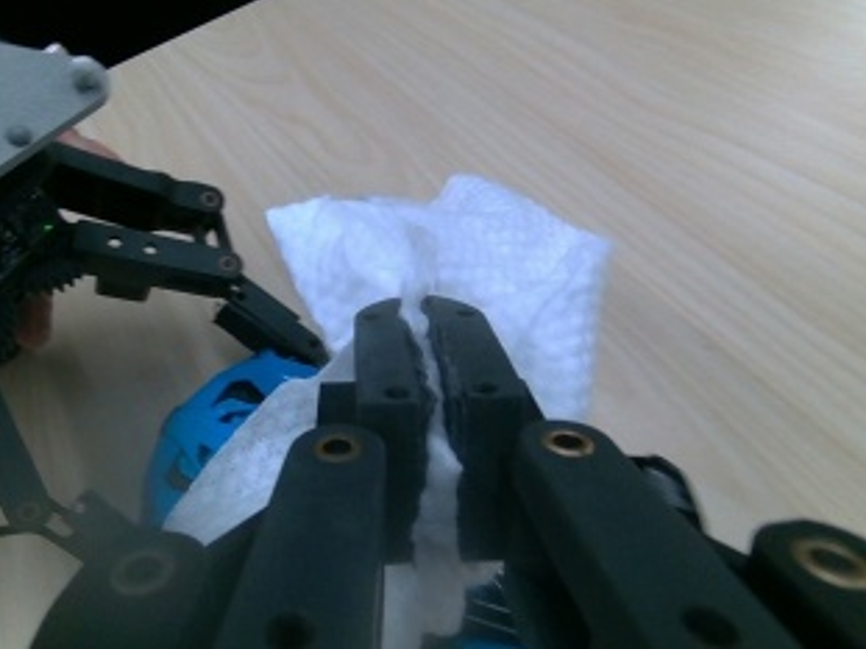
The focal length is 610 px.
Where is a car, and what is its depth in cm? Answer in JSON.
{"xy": [218, 410], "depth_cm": 18.6}
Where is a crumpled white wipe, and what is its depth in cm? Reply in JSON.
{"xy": [497, 274], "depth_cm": 10.9}
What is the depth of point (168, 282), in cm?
18.9
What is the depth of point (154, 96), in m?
0.359
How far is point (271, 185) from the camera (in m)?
0.282
